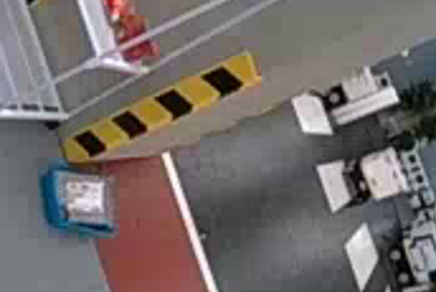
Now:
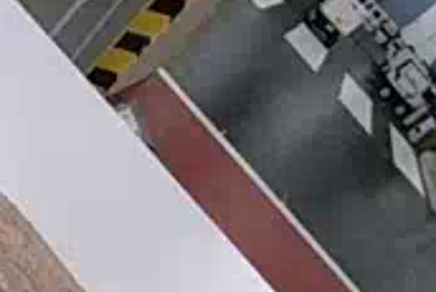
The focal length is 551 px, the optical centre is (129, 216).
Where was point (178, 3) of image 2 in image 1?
[185, 106]
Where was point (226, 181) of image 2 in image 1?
[180, 287]
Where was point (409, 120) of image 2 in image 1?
[408, 291]
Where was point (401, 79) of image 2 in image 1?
[415, 250]
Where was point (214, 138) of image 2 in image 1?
[189, 241]
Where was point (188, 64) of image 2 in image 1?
[198, 159]
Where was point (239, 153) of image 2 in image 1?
[209, 265]
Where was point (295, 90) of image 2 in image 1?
[301, 222]
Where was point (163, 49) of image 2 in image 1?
[166, 139]
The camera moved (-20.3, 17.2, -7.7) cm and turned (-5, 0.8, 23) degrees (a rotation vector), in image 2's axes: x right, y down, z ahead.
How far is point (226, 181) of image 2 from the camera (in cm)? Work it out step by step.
In image 1: (180, 287)
Lens distortion: small
Corrected for the turn = (180, 287) rotated by (5, -0.8, -23) degrees = (186, 216)
Parallax in x = 186 - 226 = -40 px
Pixels from centre = 186 - 129 = 57 px
Depth = (focal length * move right - pixels from centre * move ahead) / parallax = (551 * (-20.3) - 57 * (-7.7)) / (-40) = (-11185.3 - (-438.9)) / (-40) = -10746.4 / (-40) = 268.7 cm
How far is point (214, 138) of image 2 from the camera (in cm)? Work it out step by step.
In image 1: (189, 241)
Lens distortion: small
Corrected for the turn = (189, 241) rotated by (5, -0.8, -23) degrees = (177, 170)
Parallax in x = 177 - 214 = -37 px
Pixels from centre = 177 - 129 = 48 px
Depth = (focal length * move right - pixels from centre * move ahead) / parallax = (551 * (-20.3) - 48 * (-7.7)) / (-37) = (-11185.3 - (-369.6)) / (-37) = -10815.7 / (-37) = 292.3 cm
